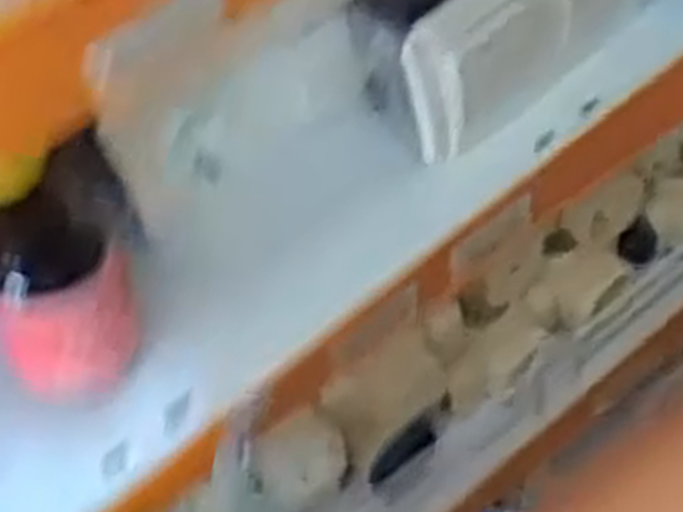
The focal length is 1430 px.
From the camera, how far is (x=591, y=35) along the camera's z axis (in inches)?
27.37

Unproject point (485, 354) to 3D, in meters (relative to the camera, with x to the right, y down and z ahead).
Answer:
(0.086, 0.058, 0.851)

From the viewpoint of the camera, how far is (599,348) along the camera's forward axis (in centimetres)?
87.3

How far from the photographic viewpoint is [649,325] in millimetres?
890

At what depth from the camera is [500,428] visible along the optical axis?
84.0 centimetres

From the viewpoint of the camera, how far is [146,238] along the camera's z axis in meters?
0.63

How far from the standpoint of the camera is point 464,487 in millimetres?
838

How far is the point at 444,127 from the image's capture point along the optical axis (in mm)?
634

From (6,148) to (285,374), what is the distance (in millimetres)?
219

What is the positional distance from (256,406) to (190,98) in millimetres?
132

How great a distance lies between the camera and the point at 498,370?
33.82 inches

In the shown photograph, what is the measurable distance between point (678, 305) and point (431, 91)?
344 mm

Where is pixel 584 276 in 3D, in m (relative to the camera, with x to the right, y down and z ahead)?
(0.153, 0.013, 0.891)

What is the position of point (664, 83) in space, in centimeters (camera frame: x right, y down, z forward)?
(16.0, -8.5, 69.5)

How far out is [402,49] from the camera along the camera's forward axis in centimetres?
61.1
